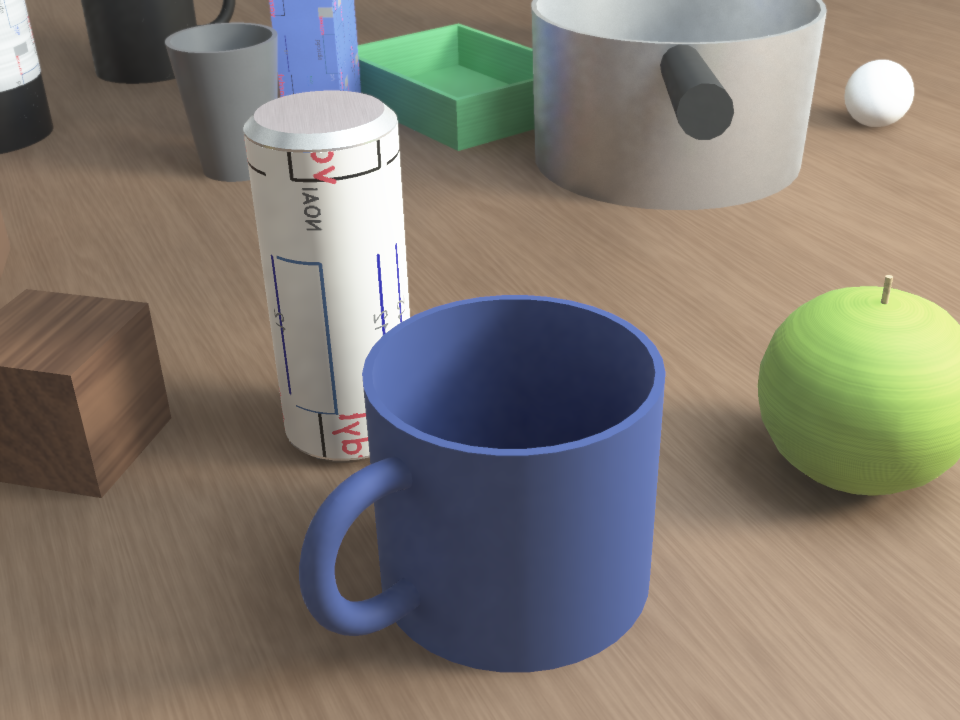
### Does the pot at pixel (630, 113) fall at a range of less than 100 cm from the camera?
yes

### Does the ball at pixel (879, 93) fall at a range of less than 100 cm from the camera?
yes

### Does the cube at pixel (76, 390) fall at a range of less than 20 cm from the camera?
no

